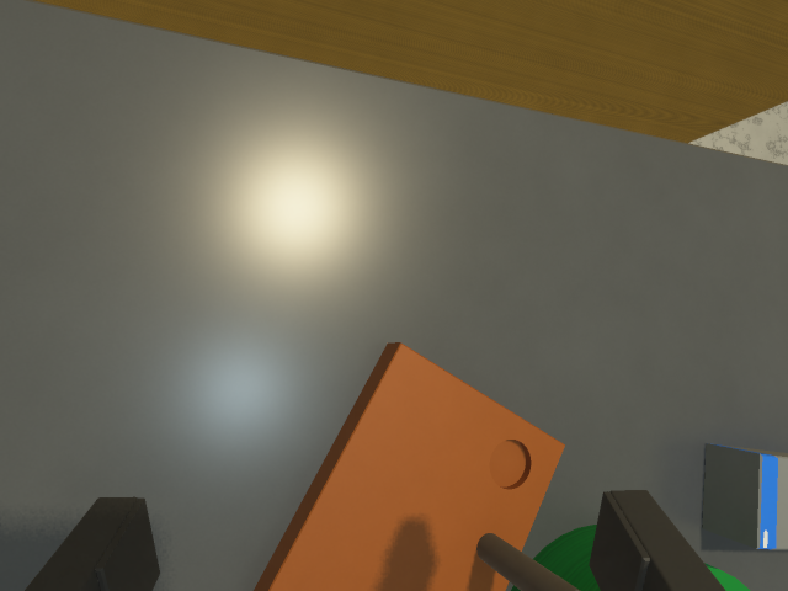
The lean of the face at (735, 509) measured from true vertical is 0°.
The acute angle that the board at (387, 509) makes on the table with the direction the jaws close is 60°.
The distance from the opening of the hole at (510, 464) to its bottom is 0.4 cm.
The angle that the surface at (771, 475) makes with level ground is 0°.
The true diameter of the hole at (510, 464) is 2.0 cm.
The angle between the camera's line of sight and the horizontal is 69°.
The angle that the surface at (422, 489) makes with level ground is 0°.
